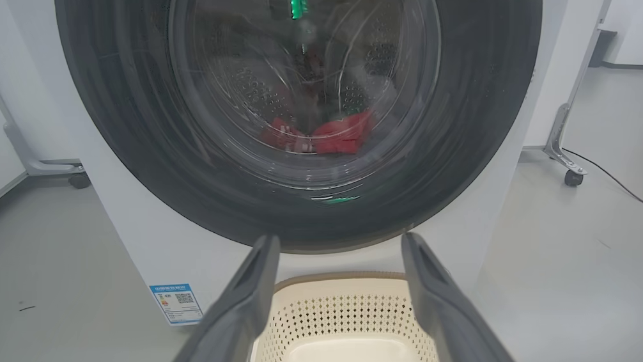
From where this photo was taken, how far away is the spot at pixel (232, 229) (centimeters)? 42.1 centimeters
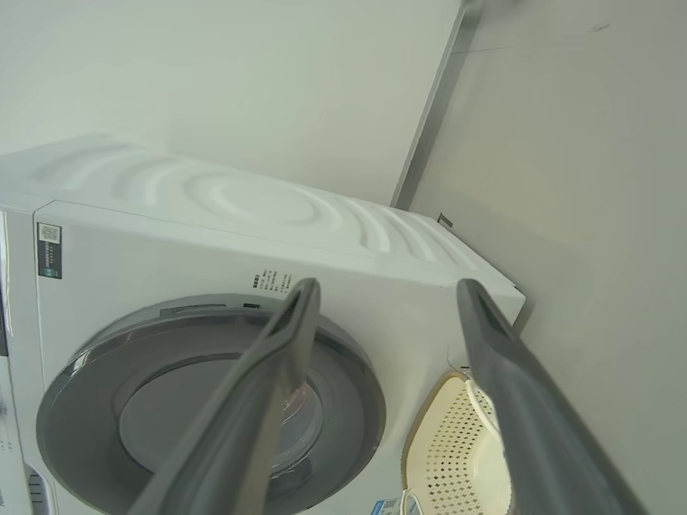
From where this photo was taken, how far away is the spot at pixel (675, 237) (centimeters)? 38.8 centimeters
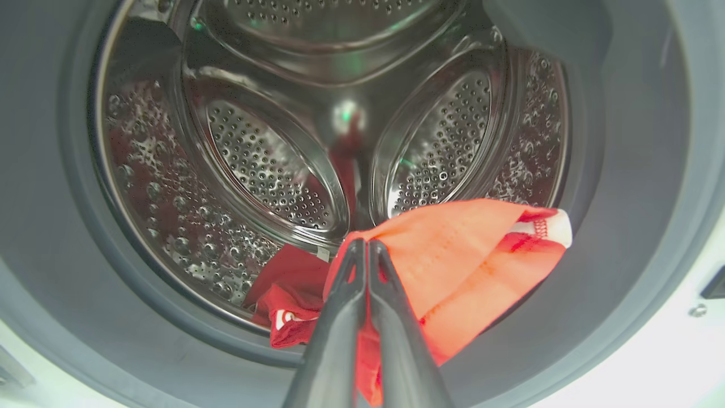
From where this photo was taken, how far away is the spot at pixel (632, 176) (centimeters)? 10.5 centimeters
